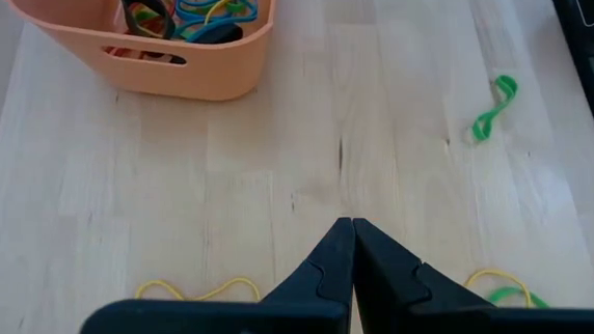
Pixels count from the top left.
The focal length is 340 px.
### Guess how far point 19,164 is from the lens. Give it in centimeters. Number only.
23.0

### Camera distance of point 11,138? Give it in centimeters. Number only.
23.5

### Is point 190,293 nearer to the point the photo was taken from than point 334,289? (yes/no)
no

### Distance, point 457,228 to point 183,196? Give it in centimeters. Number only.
19.5

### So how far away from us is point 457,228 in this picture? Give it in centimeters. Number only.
23.7

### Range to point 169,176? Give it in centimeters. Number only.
23.5

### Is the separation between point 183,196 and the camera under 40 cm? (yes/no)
yes

